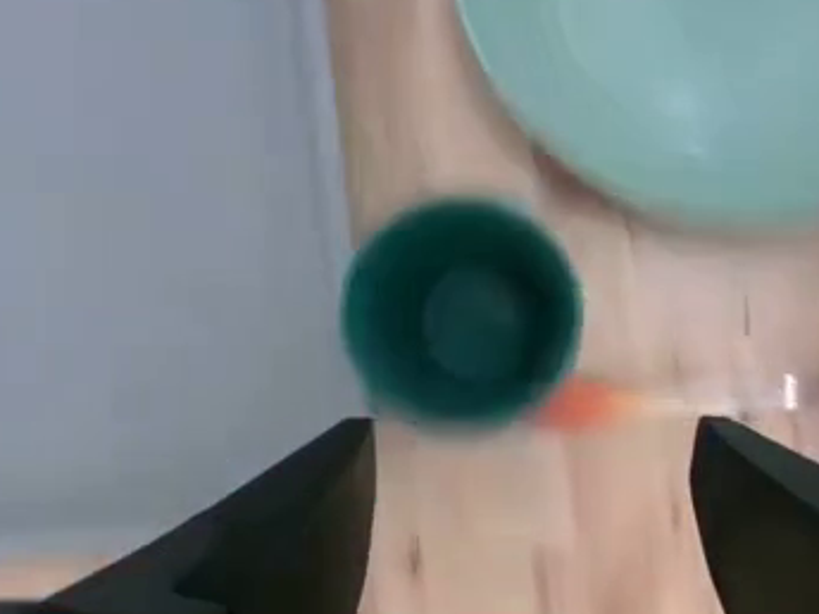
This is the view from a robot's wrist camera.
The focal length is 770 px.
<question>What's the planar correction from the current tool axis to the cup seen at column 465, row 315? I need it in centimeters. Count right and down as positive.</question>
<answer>-0.9, +6.1</answer>
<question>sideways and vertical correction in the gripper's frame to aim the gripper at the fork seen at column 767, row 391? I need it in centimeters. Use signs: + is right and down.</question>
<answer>+12.6, +9.5</answer>
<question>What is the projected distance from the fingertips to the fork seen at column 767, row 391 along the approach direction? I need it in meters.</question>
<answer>0.215</answer>
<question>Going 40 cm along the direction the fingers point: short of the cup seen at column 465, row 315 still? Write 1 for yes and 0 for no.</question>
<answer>0</answer>
